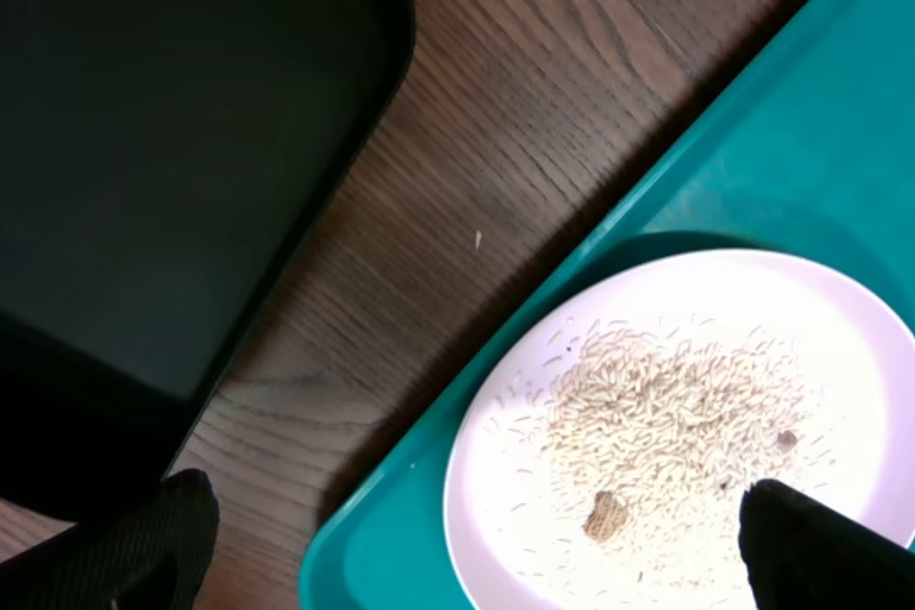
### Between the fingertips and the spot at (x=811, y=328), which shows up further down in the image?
The fingertips.

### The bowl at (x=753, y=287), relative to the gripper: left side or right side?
Right.

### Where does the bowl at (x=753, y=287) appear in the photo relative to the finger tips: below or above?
Above.

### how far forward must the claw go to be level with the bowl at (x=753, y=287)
4.2in.

